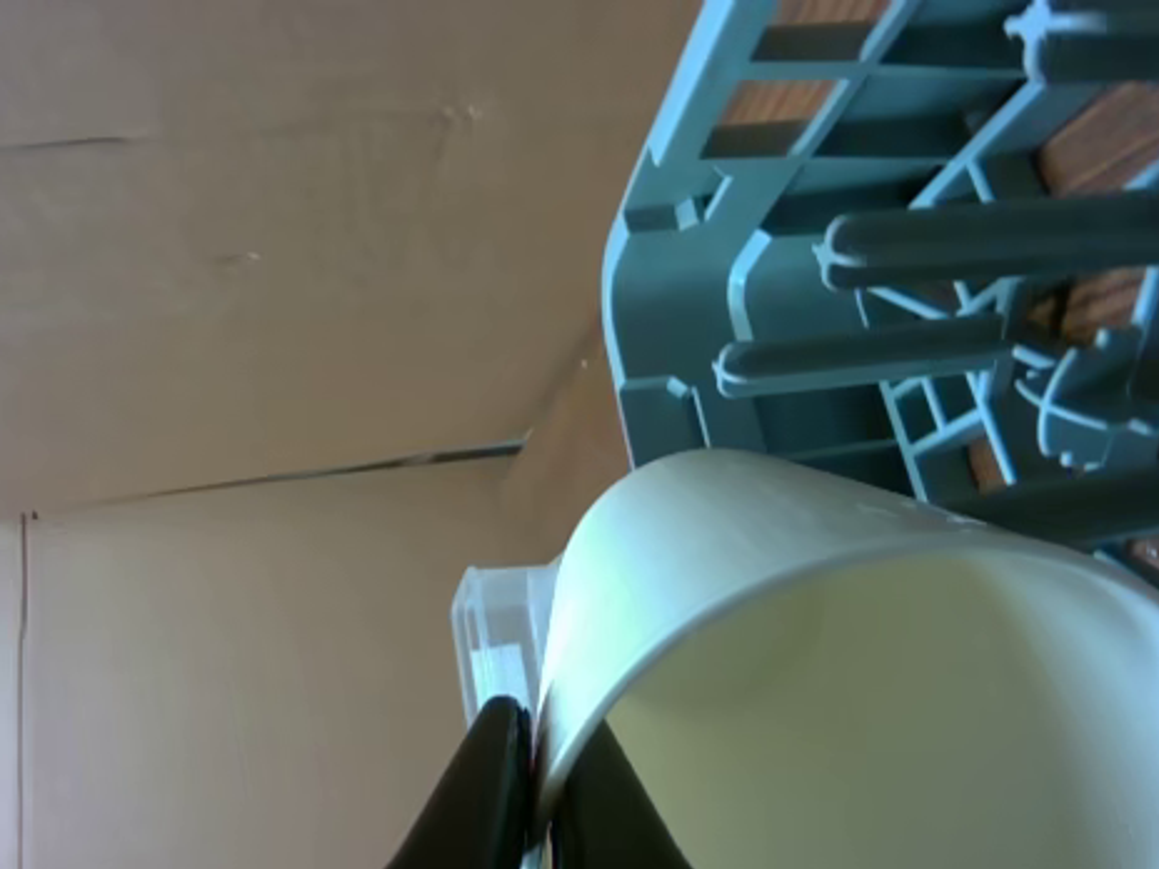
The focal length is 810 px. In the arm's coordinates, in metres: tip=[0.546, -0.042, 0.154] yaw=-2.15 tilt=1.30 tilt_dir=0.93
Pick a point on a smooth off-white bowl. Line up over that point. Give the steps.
Smooth off-white bowl: at (922, 710)
Where the gripper would land: (1044, 649)
Error right in the picture: about -0.014 m
Error up in the picture: about -0.021 m
Picture right, in the arm's axes = (cos(yaw), sin(yaw)) = (cos(-2.15), sin(-2.15)) = (-0.547, -0.837)
Picture up, in the arm's axes = (-sin(yaw), cos(yaw)) = (0.837, -0.547)
Move = error right * picture right + error up * picture up = -0.014 * (-0.547, -0.837) + (-0.021) * (0.837, -0.547) = (-0.010, 0.023) m
Target = tip + move = (0.546, -0.042) + (-0.010, 0.023) = (0.536, -0.019) m
Distance to move = sqrt((-0.010)^2 + 0.023^2) = 0.025 m
Lined up already (within 0.02 m)? 0.025 >= 0.02, so no
